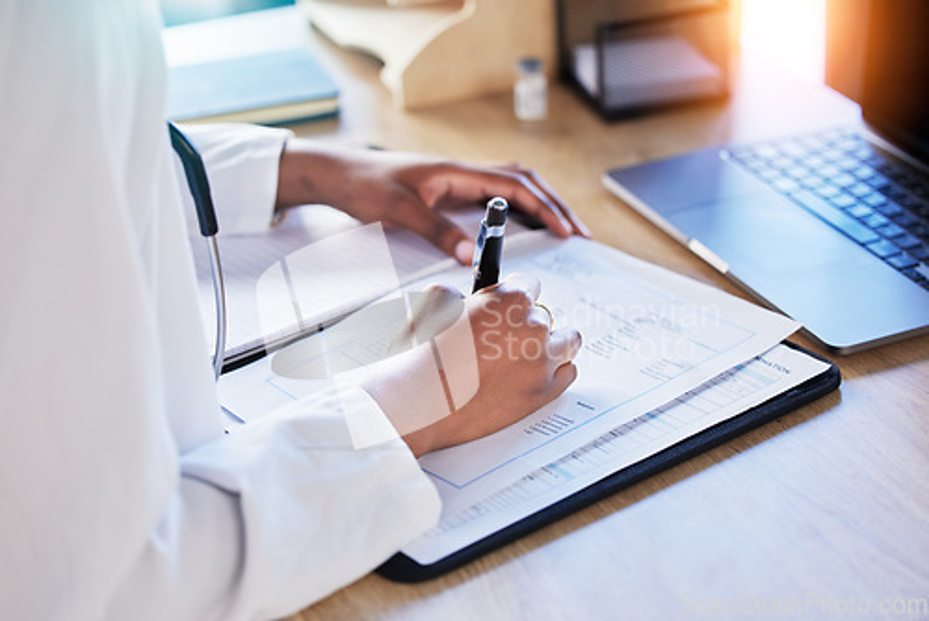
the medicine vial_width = 29 mm.
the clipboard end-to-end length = 287 mm.
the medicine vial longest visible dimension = 53 mm.
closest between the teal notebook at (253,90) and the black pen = The black pen.
